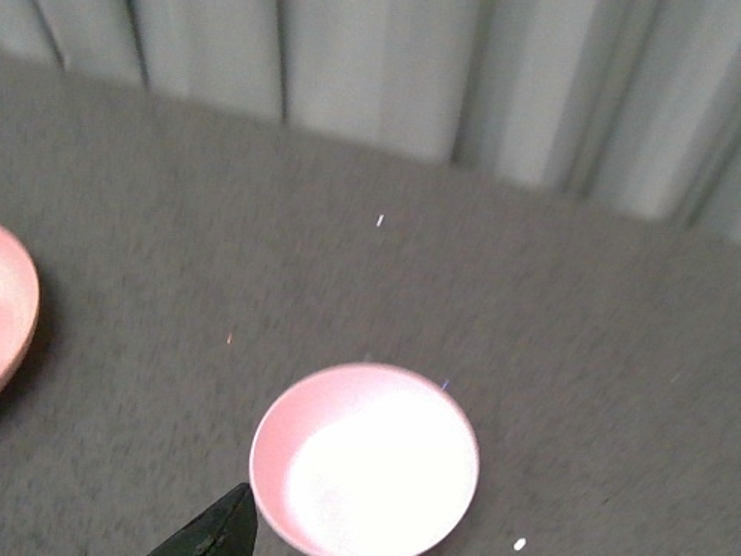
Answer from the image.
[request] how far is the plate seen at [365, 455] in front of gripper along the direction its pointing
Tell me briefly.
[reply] Roughly 22 cm ahead of the tips.
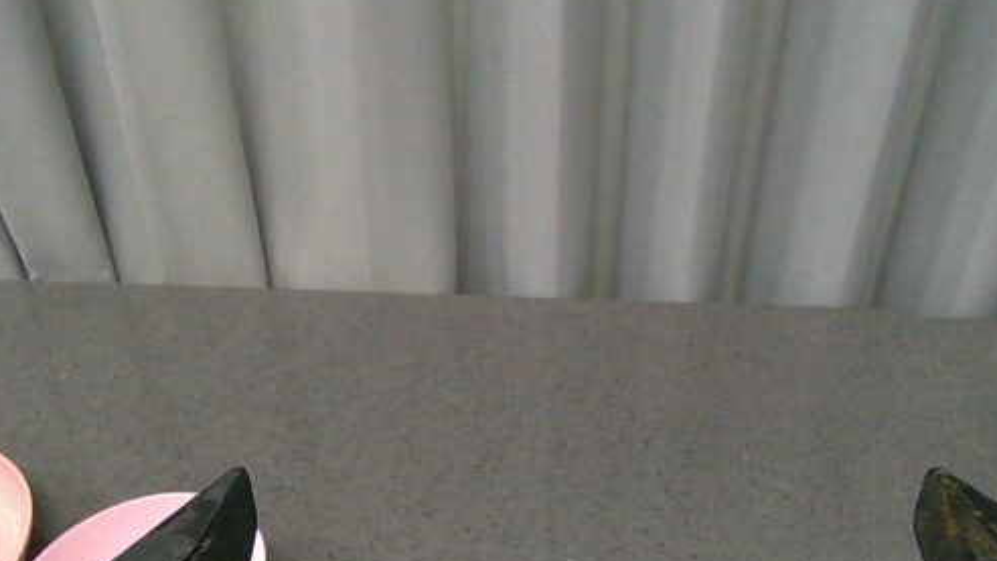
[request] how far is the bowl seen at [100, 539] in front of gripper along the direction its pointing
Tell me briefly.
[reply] Roughly 24 cm ahead of the tips.
